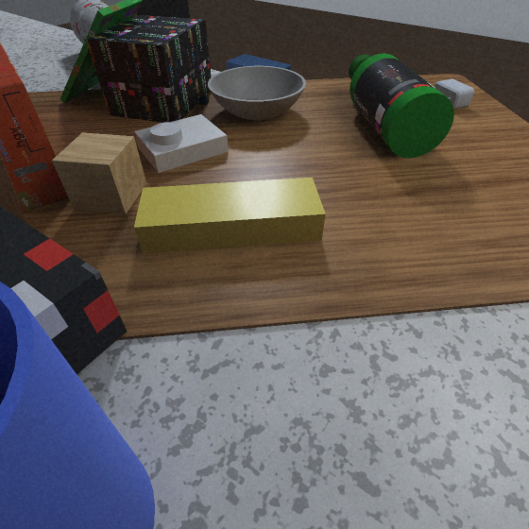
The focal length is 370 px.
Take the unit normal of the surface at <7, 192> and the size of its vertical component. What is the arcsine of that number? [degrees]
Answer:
21
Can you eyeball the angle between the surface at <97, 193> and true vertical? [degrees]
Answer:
0
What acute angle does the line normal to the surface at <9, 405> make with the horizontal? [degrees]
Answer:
89
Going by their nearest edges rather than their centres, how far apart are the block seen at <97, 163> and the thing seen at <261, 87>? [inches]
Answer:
5
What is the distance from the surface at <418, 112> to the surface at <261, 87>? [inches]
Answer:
8
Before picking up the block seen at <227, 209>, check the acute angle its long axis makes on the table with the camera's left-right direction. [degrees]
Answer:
6
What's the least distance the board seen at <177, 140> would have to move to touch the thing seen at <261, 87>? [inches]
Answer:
1
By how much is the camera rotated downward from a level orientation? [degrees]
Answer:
45
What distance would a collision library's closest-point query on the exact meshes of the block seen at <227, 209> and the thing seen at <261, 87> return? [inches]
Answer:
5
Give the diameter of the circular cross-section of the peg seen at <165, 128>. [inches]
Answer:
1
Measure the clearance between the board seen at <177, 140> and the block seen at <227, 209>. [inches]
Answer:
2
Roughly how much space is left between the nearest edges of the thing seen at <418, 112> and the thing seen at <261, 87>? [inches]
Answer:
2
